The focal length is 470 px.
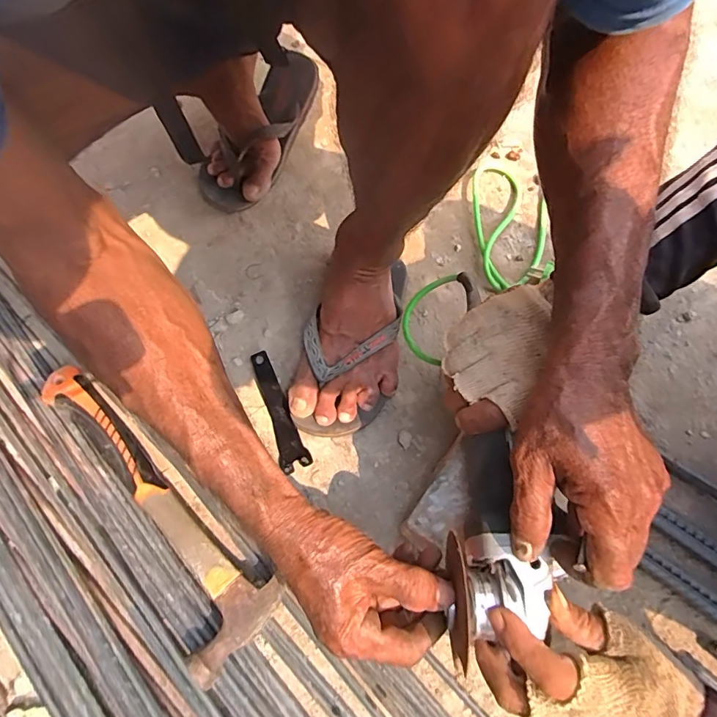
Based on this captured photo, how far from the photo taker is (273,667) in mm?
417

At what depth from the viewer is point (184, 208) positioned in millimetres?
649

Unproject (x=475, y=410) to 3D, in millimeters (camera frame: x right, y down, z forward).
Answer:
(88, 39, 358)

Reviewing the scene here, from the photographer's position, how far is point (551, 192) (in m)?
0.317

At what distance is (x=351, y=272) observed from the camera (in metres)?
0.474

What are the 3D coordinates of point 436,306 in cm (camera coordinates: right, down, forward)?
(9.3, -6.3, 56.8)

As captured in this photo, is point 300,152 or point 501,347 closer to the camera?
point 501,347

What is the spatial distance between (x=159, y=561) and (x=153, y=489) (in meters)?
0.066

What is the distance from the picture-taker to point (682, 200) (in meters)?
0.328

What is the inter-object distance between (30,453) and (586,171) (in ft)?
1.856

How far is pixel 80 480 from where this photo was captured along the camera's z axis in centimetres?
46.5

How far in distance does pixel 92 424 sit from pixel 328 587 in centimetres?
30.9

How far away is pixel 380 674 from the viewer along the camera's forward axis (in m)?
0.407

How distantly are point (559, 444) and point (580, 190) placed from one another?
6.10 inches

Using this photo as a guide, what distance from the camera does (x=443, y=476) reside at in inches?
16.04

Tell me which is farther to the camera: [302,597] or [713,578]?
[713,578]

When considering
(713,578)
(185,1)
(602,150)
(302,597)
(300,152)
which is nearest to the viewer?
(602,150)

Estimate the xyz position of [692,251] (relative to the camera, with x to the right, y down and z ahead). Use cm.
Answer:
(23.4, -7.5, 33.3)

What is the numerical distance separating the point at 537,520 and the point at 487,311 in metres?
0.163

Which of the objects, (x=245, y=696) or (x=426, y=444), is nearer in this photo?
(x=245, y=696)

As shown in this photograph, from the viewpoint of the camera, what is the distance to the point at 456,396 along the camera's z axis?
379 mm

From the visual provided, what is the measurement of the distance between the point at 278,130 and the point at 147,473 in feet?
1.438

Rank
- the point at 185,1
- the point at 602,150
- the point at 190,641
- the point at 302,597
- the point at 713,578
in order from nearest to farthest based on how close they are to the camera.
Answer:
the point at 602,150 → the point at 302,597 → the point at 185,1 → the point at 190,641 → the point at 713,578
